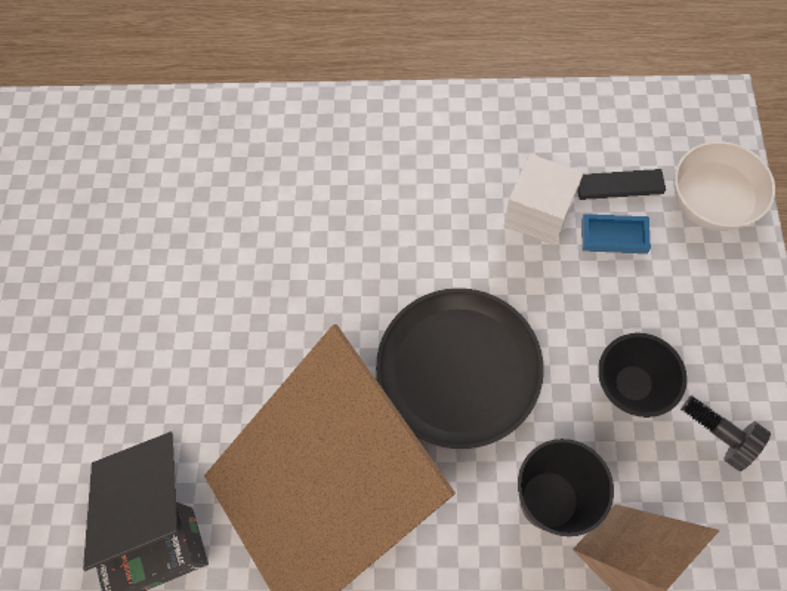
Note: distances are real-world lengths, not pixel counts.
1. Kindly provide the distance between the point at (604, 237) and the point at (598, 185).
~6.4 cm
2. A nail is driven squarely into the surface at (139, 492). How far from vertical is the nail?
~33 deg
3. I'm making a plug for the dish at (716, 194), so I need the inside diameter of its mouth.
~10.2 cm
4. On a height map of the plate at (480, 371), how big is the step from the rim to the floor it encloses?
~1.3 cm
